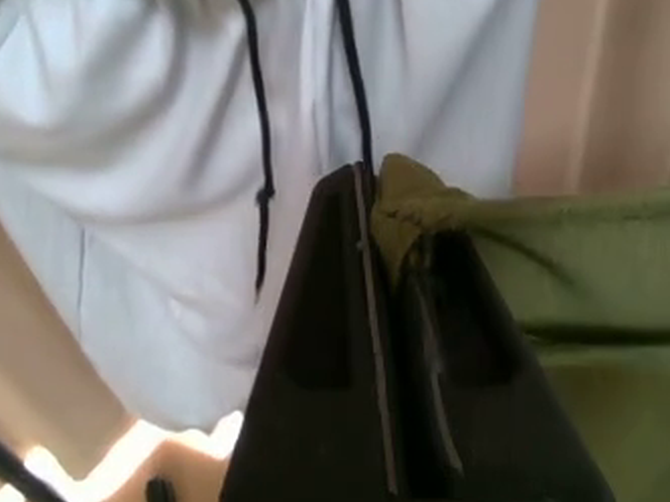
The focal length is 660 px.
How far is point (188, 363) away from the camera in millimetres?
636

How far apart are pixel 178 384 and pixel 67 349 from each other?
0.788 feet

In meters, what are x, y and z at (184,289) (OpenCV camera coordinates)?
(-0.114, 0.028, 0.496)

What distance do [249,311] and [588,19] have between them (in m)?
0.512

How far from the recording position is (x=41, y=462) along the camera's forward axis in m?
0.953

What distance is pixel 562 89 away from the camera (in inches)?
30.61

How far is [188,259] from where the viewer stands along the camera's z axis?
453 mm

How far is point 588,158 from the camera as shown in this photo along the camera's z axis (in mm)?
878

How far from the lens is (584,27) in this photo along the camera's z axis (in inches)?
28.41

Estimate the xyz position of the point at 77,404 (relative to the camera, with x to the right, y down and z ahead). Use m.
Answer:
(-0.350, 0.207, 0.896)

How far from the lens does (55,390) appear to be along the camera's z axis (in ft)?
2.810

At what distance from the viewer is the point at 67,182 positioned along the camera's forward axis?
0.419 m

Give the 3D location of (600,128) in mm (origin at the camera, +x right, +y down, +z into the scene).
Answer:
(341, -160, 841)

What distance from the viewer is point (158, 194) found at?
391 mm
